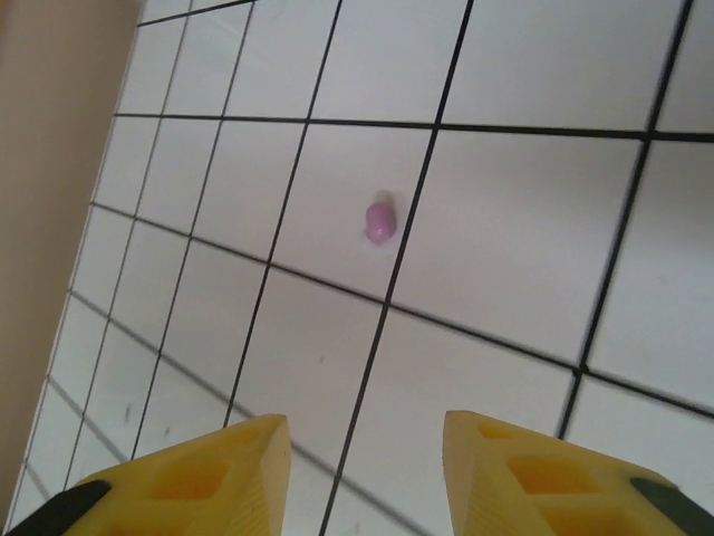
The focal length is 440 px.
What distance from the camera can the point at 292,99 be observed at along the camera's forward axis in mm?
310

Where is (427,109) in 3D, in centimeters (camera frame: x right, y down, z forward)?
(3.9, -9.0, 24.3)

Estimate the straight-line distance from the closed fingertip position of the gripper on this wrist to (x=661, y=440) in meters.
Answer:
0.134

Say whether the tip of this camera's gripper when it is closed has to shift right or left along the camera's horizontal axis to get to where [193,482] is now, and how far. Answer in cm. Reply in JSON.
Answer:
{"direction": "left", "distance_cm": 2.9}

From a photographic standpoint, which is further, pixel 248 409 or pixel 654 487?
pixel 248 409

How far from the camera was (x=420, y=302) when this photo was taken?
22.9cm

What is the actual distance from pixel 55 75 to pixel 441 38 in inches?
18.74

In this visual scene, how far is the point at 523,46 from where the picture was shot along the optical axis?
8.48 inches

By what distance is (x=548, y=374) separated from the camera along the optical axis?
0.188m

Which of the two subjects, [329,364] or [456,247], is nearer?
[456,247]

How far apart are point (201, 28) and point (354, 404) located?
1.187 feet

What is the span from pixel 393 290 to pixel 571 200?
0.098 m

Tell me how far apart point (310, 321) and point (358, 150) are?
0.355 feet

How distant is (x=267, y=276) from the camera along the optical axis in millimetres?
301

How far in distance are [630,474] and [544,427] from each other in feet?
0.439

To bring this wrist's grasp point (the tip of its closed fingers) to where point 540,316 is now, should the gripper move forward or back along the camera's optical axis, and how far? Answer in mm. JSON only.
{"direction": "forward", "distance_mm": 100}

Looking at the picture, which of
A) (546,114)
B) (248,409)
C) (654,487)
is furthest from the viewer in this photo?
(248,409)

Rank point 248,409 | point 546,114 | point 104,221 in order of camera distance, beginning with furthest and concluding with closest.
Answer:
point 104,221 > point 248,409 > point 546,114

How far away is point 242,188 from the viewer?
32.9cm

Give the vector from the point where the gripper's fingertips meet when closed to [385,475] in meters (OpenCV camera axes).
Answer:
(0.013, 0.070, 0.134)

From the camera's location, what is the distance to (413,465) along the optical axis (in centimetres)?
21.9

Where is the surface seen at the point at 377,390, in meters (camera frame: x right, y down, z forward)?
(0.011, 0.063, 0.237)

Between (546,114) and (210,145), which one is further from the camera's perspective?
(210,145)

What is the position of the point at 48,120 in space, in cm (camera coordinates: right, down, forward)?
(-35.4, -17.5, 50.1)

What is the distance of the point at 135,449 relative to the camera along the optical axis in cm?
36.6

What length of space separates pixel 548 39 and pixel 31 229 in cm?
56.2

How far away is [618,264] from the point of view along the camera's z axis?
17.9 centimetres
